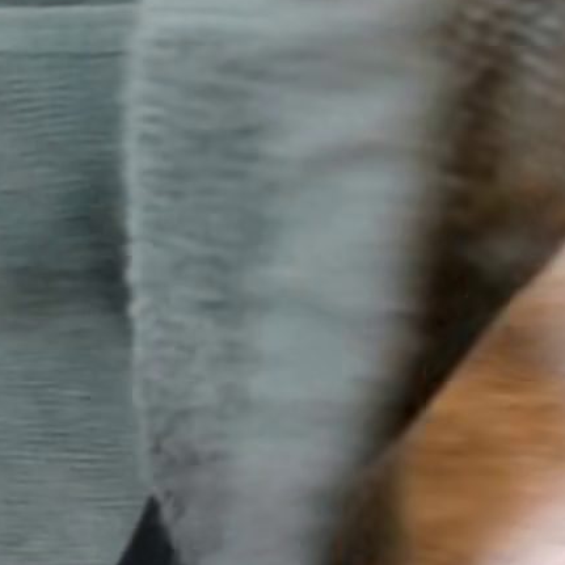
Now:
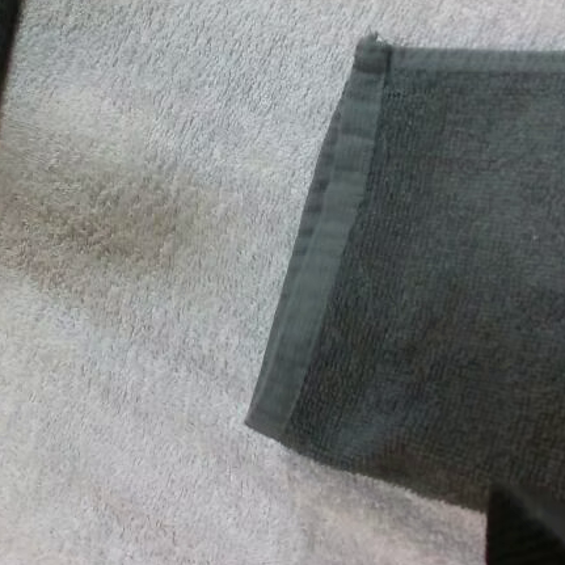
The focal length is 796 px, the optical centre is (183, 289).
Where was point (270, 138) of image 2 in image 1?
out of view
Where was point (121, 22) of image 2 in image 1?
out of view
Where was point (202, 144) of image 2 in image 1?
out of view
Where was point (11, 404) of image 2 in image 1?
out of view
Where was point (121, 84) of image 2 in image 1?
out of view
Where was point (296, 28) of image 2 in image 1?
out of view
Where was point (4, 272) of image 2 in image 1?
out of view
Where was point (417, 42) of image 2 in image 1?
out of view
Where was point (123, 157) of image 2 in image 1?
out of view
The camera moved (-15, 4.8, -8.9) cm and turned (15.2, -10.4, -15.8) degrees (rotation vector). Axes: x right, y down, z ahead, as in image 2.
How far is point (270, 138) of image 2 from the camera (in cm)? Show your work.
Match in image 1: out of view, so can't triangulate
Depth by eye ≈ 34.1 cm
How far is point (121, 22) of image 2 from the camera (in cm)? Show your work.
Match in image 1: out of view, so can't triangulate
Depth by eye ≈ 38.8 cm
